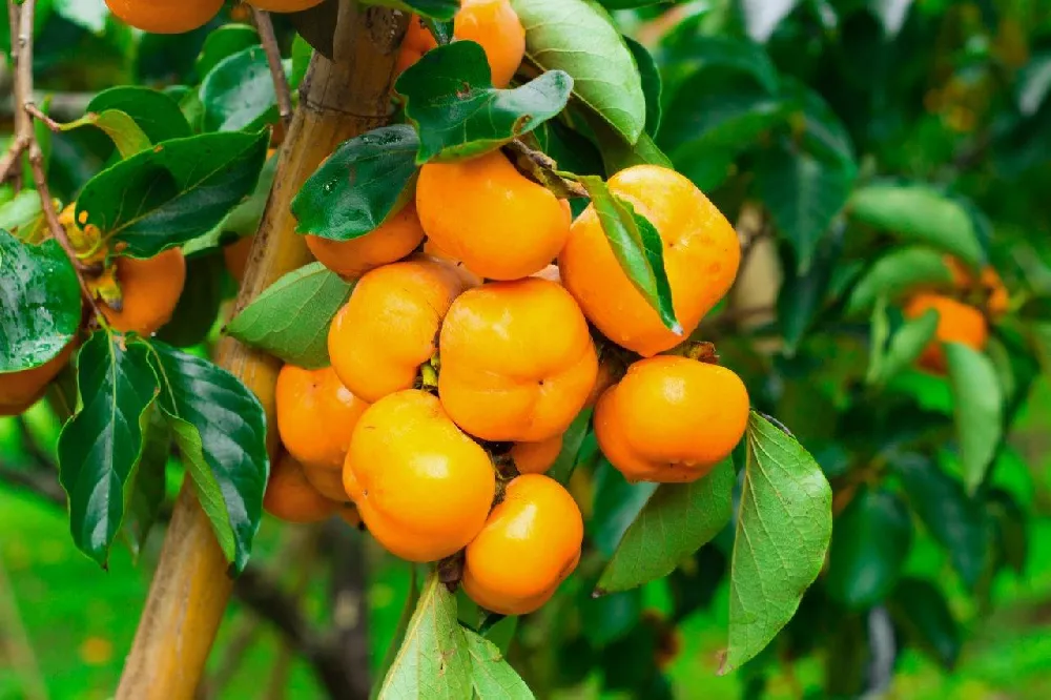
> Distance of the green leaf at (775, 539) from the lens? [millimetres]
684 mm
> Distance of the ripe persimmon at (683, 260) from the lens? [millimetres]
644 mm
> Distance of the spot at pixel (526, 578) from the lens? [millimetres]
647 mm
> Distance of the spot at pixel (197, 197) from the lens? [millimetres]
716 mm
